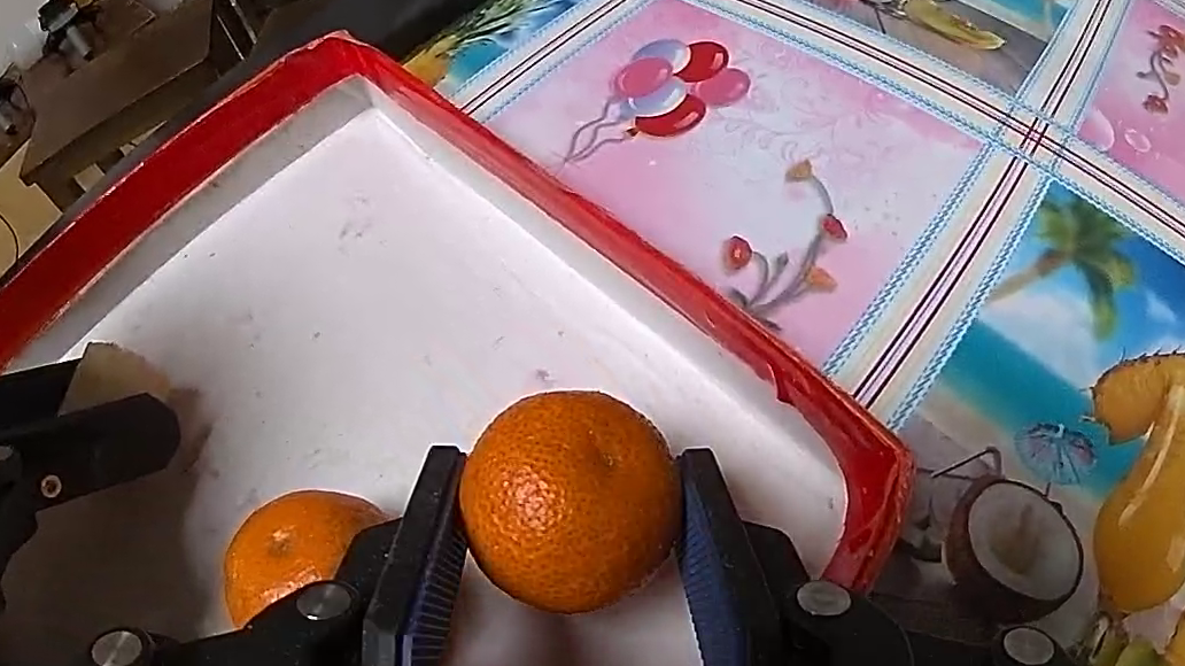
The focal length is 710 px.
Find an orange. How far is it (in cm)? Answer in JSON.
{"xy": [568, 493], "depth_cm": 10.1}
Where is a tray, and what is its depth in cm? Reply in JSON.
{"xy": [339, 260], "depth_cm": 18.6}
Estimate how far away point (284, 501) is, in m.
0.117
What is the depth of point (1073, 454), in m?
0.124
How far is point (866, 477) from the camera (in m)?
0.116
